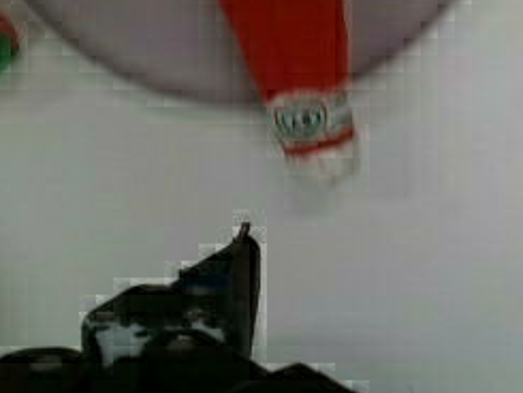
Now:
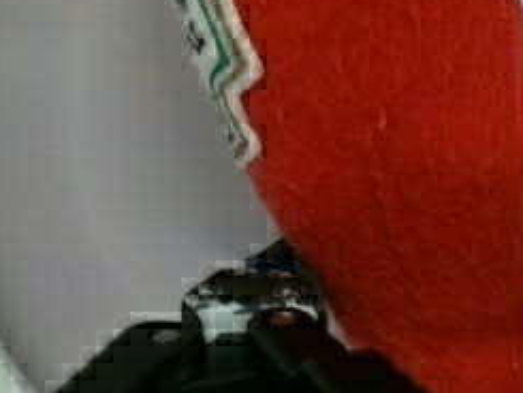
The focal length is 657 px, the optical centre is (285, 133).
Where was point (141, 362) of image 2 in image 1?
on the gripper
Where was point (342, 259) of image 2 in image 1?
moved
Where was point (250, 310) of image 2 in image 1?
on the gripper
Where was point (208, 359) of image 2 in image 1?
on the gripper
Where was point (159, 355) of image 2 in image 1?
on the gripper
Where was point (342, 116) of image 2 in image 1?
out of view
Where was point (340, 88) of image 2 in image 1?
out of view
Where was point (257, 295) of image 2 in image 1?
on the gripper
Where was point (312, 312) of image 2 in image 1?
on the gripper
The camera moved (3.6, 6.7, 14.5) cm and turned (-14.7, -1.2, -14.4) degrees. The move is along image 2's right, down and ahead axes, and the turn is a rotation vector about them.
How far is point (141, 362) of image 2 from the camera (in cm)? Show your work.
In image 1: it moves with the camera, so can't triangulate
Estimated depth ≈ 9.5 cm
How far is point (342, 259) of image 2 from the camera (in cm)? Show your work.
In image 1: it moved, so can't triangulate
Estimated depth ≈ 13.1 cm
